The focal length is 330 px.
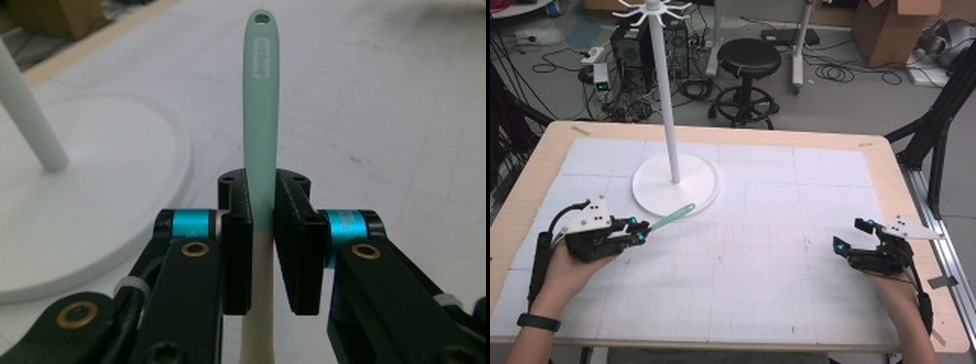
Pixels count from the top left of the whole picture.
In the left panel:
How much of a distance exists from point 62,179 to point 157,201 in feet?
0.256

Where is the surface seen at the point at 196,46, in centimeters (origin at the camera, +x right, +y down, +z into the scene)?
(-5.7, -16.6, 40.0)

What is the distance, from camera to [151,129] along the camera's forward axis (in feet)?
0.889

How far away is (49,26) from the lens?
2.018 metres

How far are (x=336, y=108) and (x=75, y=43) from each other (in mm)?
2208

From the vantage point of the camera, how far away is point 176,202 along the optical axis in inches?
8.73

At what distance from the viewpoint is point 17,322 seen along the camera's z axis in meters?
0.174

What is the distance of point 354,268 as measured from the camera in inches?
2.57

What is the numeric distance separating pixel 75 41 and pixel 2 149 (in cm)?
212.5

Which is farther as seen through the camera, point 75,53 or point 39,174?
point 75,53

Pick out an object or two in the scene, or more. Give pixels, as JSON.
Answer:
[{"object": "spatula", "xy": [259, 114]}]

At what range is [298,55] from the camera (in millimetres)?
369

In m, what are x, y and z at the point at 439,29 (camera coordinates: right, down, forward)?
(0.230, -0.179, 0.393)

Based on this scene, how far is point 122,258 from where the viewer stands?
19.5 cm

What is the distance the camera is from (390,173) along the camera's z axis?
239 mm

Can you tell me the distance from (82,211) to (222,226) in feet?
0.552

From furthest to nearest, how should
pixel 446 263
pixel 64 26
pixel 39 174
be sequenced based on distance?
pixel 64 26 → pixel 39 174 → pixel 446 263

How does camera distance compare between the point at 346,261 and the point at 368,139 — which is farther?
the point at 368,139
